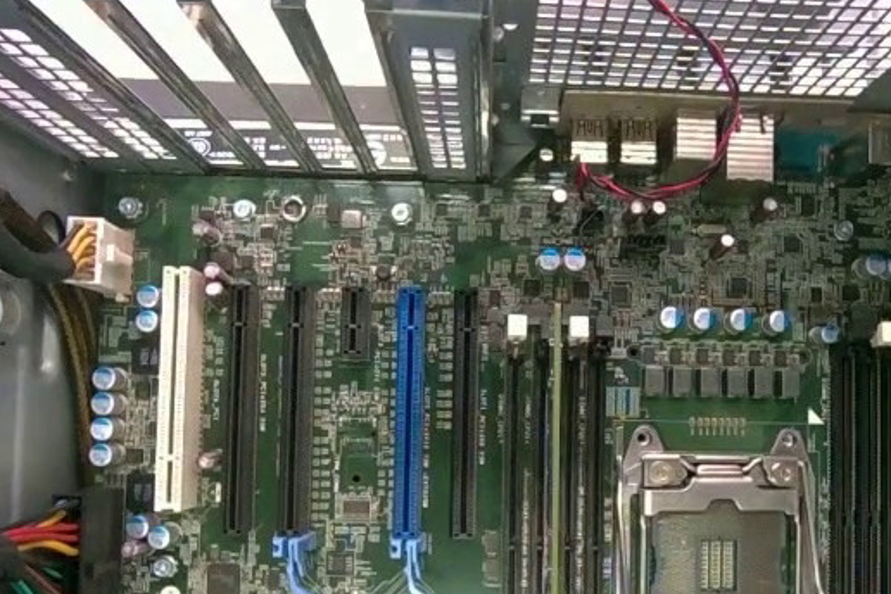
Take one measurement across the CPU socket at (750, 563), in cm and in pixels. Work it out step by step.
Actual span ≈ 7.4 cm
Edge pixels: (623, 560), (820, 565)
Span in the image = √((820 - 623)² + (565 - 560)²) = 197 px
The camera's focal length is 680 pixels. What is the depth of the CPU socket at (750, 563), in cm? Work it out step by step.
Distance = focal length · actual span / span in the image = 680 · 7.4 / 197 = 25.5 cm
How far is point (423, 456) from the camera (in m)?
0.252
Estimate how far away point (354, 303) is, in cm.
24.9
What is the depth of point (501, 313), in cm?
25.6
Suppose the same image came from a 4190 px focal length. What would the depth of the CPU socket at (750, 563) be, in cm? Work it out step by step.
Distance = focal length · actual span / span in the image = 4190 · 7.4 / 197 = 157.4 cm
